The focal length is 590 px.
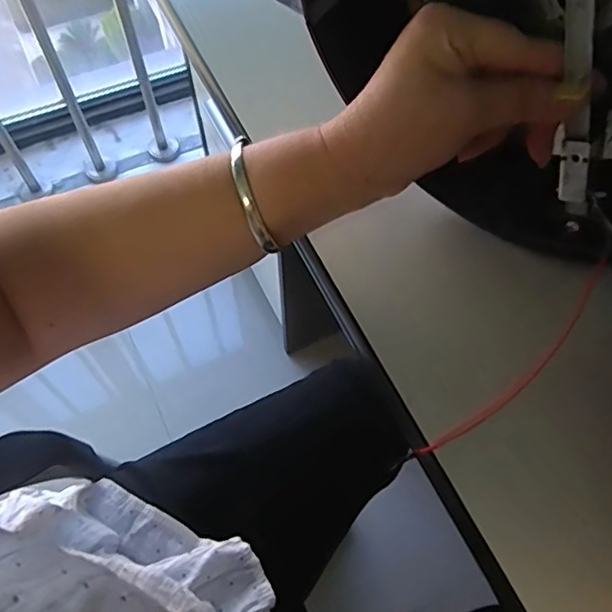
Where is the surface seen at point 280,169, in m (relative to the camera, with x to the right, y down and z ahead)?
(-0.012, -0.065, 0.280)

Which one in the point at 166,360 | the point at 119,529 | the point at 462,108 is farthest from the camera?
the point at 166,360

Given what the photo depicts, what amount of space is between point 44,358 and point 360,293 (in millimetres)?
179

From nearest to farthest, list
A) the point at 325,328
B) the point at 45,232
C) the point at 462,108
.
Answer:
the point at 462,108
the point at 45,232
the point at 325,328

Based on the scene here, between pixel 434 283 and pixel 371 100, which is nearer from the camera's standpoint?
pixel 371 100

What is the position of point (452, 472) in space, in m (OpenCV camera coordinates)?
(0.076, 0.086, 0.300)

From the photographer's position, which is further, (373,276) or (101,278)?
(373,276)

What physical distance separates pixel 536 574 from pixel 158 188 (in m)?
0.253

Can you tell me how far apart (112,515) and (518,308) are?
0.334 meters

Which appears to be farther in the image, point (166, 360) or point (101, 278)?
point (166, 360)

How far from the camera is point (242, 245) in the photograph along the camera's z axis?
30.4 cm

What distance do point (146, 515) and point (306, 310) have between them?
2.221ft

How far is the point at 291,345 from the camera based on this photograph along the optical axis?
111.6cm

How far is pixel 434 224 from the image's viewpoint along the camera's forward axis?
0.349 metres

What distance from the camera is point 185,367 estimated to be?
207.3 cm

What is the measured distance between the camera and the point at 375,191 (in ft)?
0.957

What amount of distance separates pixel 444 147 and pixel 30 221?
203 mm

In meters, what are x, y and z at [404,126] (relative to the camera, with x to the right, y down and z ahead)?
(0.043, -0.079, 0.258)

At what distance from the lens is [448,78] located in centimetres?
25.0

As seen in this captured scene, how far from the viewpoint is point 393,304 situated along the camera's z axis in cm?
33.9

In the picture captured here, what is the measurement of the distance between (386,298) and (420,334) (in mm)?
29

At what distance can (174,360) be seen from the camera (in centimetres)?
205.8

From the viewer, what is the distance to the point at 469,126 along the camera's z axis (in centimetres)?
25.8
